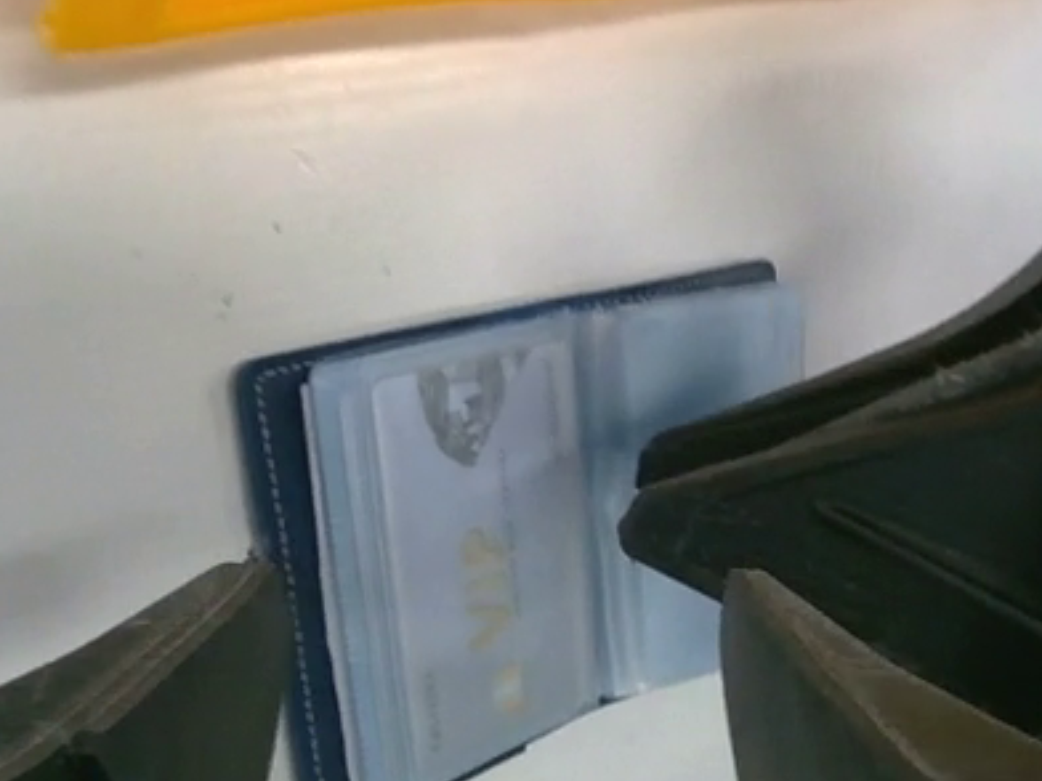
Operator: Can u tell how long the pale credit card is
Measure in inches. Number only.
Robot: 3.5
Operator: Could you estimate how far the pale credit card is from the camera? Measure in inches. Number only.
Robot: 9.8
